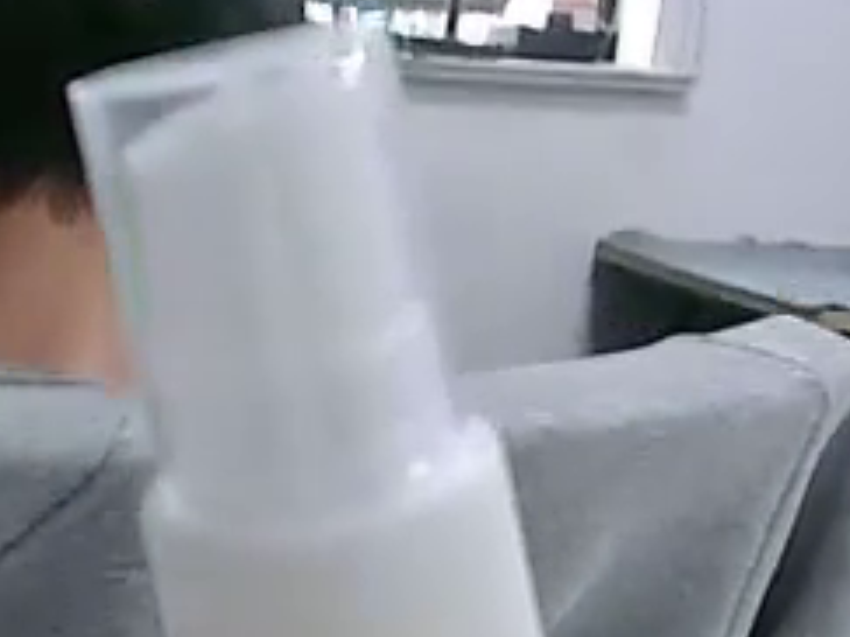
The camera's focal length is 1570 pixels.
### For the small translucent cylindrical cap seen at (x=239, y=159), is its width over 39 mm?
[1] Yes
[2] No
[2]

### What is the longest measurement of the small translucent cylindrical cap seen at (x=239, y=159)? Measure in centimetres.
2.7 cm

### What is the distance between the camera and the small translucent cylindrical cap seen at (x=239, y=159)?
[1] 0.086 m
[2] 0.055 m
[1]

